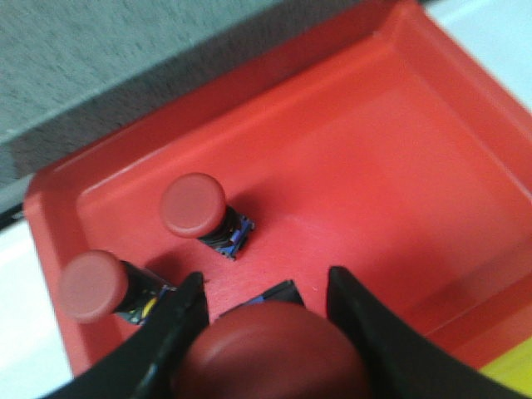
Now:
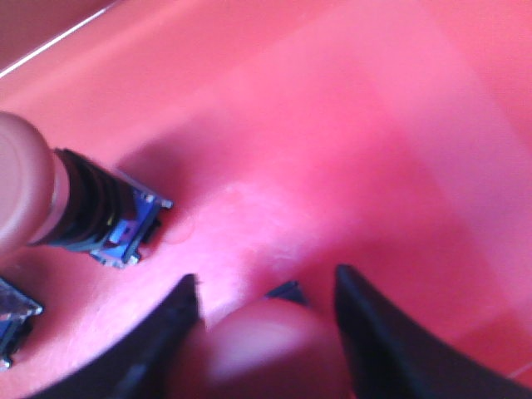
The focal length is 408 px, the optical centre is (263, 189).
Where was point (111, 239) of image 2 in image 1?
[231, 240]
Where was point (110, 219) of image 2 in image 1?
[232, 228]
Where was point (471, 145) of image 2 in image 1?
[425, 193]
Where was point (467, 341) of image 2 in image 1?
[425, 302]
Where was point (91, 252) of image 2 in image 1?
[216, 248]
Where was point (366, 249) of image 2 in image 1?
[367, 252]
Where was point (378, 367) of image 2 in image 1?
on the gripper
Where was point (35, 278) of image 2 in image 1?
[172, 271]
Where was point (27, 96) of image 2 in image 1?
[166, 165]
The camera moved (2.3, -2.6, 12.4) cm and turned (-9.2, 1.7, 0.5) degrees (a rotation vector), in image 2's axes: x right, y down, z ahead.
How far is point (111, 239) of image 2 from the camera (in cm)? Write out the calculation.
Match in image 1: (231, 240)
Lens distortion: small
Without the rotation = (231, 240) rotated by (9.2, -1.7, -0.5) degrees = (219, 175)
Parallax in x = 219 - 111 = 108 px
Pixels from centre = 219 - 263 = -44 px
Depth = (focal length * move right - pixels from centre * move ahead) / parallax = (408 * 2.3 - (-44) * 12.4) / 108 = (938.4 - (-545.6)) / 108 = 1484 / 108 = 13.7 cm
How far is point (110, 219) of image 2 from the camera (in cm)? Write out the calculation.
Match in image 1: (232, 228)
Lens distortion: small
Without the rotation = (232, 228) rotated by (9.2, -1.7, -0.5) degrees = (220, 163)
Parallax in x = 220 - 110 = 110 px
Pixels from centre = 220 - 263 = -43 px
Depth = (focal length * move right - pixels from centre * move ahead) / parallax = (408 * 2.3 - (-43) * 12.4) / 110 = (938.4 - (-533.2)) / 110 = 1471.6 / 110 = 13.4 cm
